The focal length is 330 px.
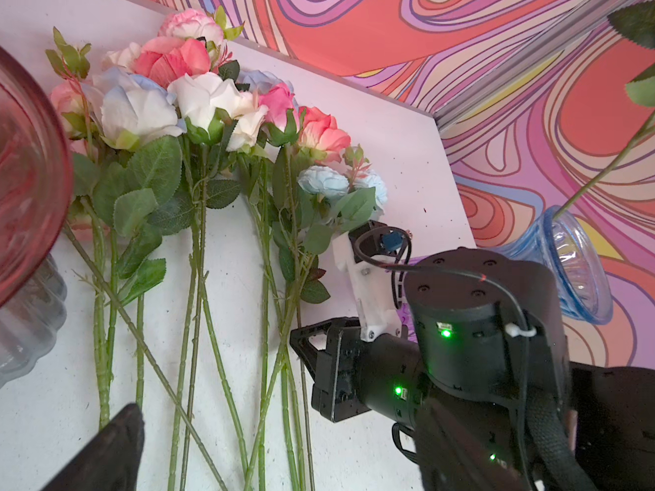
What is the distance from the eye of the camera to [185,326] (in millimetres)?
285

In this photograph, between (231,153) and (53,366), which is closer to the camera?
(53,366)

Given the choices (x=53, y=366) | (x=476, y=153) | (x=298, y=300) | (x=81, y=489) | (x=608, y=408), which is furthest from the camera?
(x=476, y=153)

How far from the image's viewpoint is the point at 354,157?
0.460 metres

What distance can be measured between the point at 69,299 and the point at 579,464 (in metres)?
0.343

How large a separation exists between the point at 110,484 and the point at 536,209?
768 millimetres

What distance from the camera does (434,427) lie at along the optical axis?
0.091m

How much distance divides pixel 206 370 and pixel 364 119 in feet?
1.567

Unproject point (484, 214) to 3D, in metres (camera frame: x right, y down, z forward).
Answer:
(0.326, -0.064, 0.765)

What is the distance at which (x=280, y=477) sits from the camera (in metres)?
0.317

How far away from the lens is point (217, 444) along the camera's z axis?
288mm

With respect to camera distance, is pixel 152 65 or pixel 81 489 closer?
pixel 81 489

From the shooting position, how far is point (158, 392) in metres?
0.268

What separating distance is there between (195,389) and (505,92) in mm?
776

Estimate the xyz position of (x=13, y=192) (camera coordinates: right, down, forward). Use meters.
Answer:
(-0.101, -0.016, 0.092)

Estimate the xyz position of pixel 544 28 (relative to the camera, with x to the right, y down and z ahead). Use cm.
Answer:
(38.5, -37.0, 65.8)

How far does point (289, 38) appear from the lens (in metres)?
0.523

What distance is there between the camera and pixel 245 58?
459mm

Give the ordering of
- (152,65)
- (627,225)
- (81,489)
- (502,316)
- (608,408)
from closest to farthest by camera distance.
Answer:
(81,489) < (502,316) < (608,408) < (152,65) < (627,225)

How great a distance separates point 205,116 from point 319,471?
1.116 feet

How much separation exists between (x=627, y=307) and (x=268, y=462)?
1.964 ft

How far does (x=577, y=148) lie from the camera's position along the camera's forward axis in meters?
0.649
